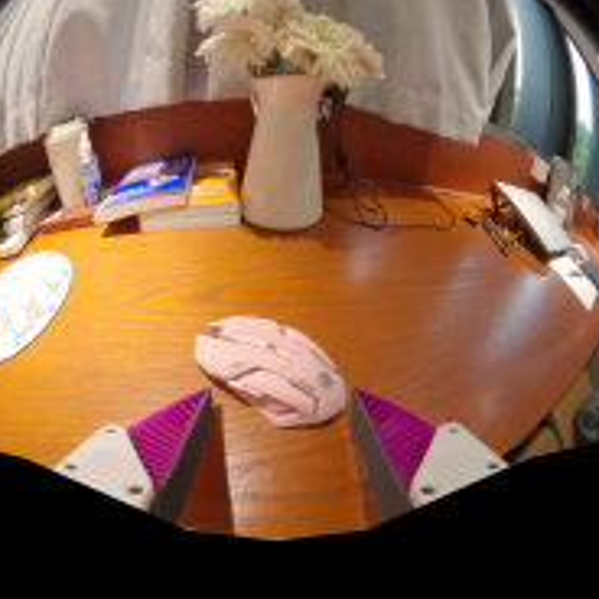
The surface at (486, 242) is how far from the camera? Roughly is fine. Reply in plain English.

Estimated at 0.47 m.

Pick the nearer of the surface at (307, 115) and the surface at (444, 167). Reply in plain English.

The closer one is the surface at (307, 115).

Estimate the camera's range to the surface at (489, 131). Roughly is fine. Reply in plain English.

I'd say 0.56 m.

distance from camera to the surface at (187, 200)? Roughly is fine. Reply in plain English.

About 0.36 m from the camera.

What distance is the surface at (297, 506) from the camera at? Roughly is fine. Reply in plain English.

About 0.15 m from the camera.

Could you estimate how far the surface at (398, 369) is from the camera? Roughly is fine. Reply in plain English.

Close to 0.25 m.

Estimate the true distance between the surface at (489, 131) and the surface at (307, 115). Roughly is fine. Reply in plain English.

Approximately 0.65 m.

